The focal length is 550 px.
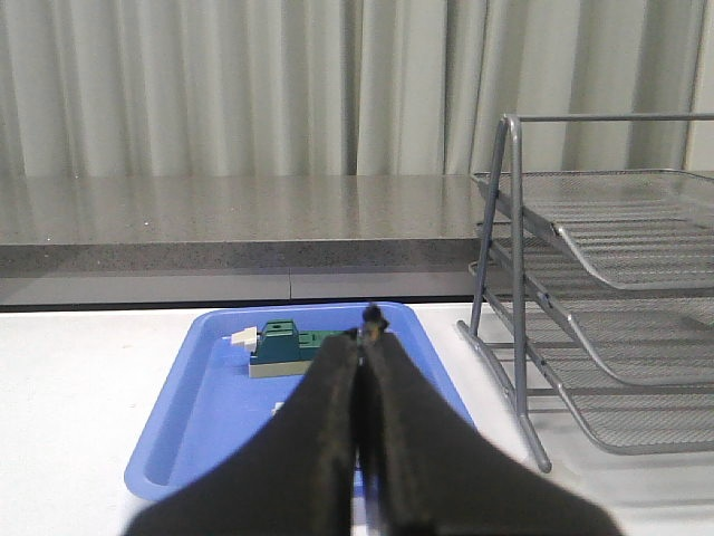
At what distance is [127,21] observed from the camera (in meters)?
1.252

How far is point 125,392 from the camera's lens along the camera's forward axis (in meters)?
0.549

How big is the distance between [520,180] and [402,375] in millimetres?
408

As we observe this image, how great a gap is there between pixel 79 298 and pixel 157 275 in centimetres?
11.3

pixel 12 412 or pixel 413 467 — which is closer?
pixel 413 467

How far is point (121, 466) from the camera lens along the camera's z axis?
440 mm

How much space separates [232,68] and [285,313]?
2.620 ft

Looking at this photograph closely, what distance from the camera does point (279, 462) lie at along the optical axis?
0.072m

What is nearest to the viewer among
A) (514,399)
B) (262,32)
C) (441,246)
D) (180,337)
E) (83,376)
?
(514,399)

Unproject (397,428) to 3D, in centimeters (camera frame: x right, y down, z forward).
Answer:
(0.6, 2.7, 8.0)

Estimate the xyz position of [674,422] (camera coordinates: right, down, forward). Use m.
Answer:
(0.274, 0.155, 0.478)

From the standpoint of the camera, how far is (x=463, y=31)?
4.091ft

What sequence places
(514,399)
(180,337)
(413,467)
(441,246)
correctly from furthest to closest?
(441,246), (180,337), (514,399), (413,467)

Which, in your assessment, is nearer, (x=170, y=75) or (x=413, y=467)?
(x=413, y=467)

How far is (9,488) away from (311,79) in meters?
1.064

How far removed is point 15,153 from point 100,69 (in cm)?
29.4

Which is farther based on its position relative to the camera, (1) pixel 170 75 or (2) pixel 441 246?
(1) pixel 170 75

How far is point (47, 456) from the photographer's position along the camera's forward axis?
454 mm

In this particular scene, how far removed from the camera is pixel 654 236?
515 millimetres

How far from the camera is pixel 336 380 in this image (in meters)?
0.099

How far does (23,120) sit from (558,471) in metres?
1.310

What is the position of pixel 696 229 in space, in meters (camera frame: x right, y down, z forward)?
(0.327, -0.013, 0.533)

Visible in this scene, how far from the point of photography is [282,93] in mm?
1269
